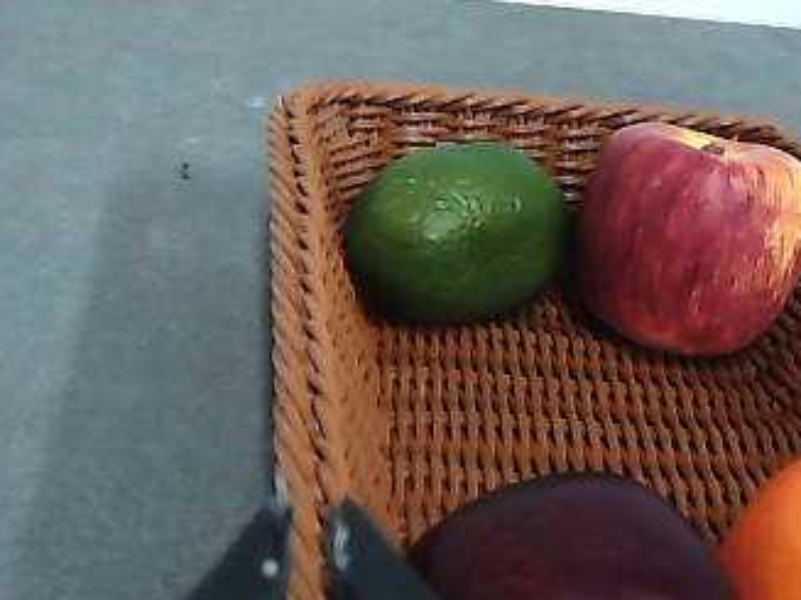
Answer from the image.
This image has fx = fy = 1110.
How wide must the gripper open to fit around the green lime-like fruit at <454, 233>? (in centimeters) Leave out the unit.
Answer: 7.1
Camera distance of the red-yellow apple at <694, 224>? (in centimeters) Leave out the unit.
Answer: 33.0
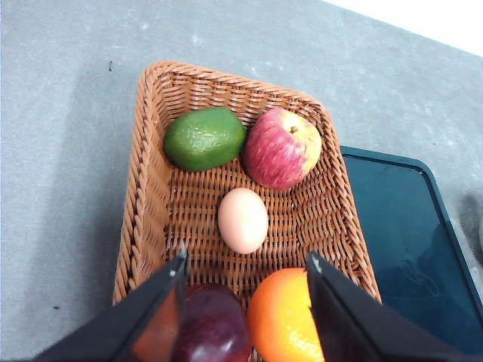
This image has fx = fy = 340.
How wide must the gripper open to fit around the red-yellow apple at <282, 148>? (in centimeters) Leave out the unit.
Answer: 6.7
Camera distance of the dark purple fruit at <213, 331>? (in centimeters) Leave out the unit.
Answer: 20.8
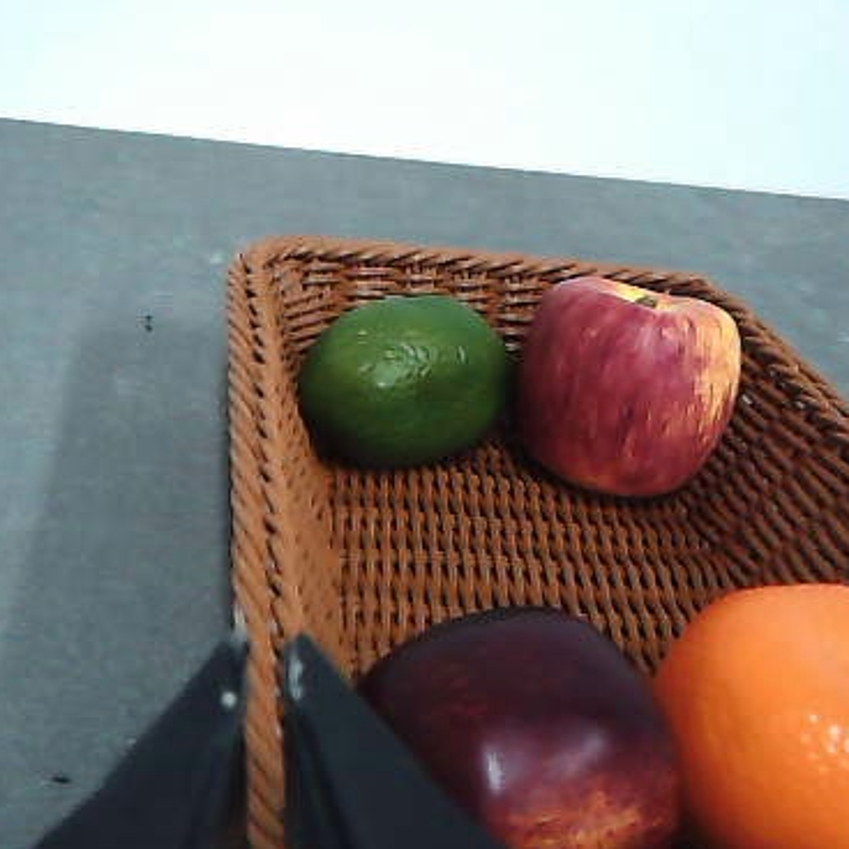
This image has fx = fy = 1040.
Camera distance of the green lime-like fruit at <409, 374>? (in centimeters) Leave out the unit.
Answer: 33.5
